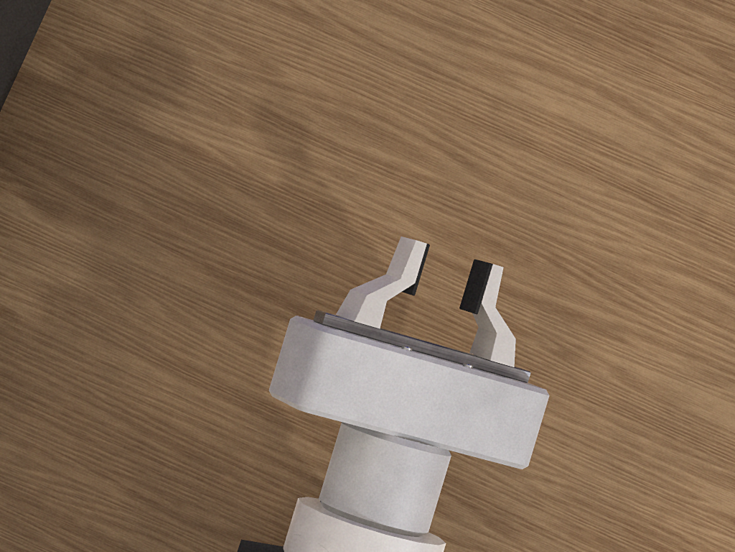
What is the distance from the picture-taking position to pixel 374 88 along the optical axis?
1.094 metres

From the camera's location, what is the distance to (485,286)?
992 millimetres

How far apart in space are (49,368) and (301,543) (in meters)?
0.193

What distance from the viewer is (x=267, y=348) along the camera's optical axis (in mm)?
1084

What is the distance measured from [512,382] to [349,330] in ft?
0.280

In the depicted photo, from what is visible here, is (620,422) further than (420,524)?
Yes

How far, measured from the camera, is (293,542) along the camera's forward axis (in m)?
0.978

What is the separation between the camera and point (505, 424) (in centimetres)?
98.9

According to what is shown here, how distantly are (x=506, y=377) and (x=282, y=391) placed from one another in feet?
0.373

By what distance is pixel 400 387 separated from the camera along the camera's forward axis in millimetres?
965

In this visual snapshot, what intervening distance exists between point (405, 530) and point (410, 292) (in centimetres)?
11.5

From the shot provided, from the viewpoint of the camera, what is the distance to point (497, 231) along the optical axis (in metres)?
1.089

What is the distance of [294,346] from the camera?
970 mm

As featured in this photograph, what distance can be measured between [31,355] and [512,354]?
0.265m

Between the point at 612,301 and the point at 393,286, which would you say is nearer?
the point at 393,286

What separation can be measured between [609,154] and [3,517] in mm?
378

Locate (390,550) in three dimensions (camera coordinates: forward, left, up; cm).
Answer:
(95.9, -1.1, -13.0)

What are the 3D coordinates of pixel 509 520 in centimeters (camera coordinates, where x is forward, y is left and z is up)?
(107.8, -7.6, -13.0)

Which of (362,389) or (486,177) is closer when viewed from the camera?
(362,389)

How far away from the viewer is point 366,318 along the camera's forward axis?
0.967 meters

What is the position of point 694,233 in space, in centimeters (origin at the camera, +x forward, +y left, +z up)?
(108.9, -17.6, 2.3)
